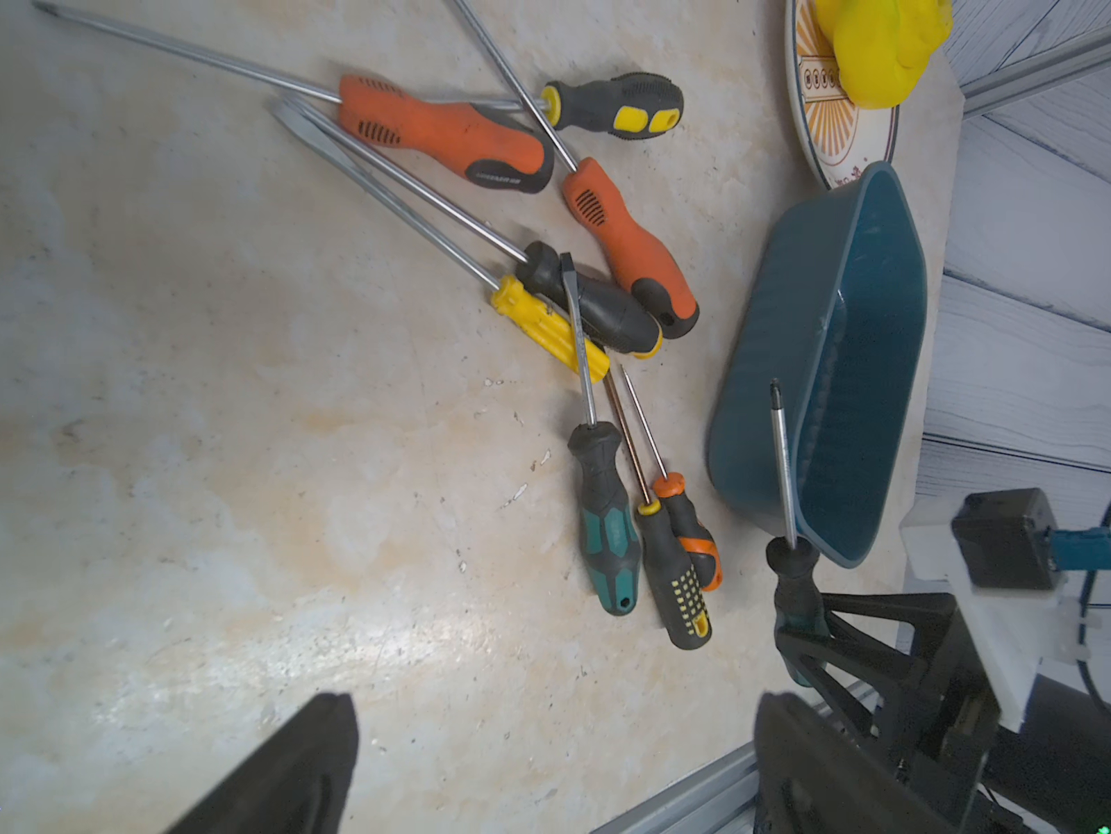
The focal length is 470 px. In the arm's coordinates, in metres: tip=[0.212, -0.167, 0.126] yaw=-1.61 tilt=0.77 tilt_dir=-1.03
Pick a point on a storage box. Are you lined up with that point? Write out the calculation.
Storage box: pixel (760, 324)
Where the gripper would land if it went straight down: (356, 557)
Error right in the image: about 0.246 m
Error up in the image: about 0.103 m
Image right, in the arm's axes = (cos(yaw), sin(yaw)) = (cos(-1.61), sin(-1.61)) = (-0.039, -0.999)
Image up, in the arm's axes = (-sin(yaw), cos(yaw)) = (0.999, -0.039)
Move = error right * image right + error up * image up = 0.246 * (-0.039, -0.999) + 0.103 * (0.999, -0.039) = (0.093, -0.250) m
New position = tip + move = (0.212, -0.167) + (0.093, -0.250) = (0.305, -0.417) m
Distance to move = sqrt(0.093^2 + (-0.250)^2) = 0.267 m
Lined up (within 0.02 m)? 0.267 >= 0.02, so no
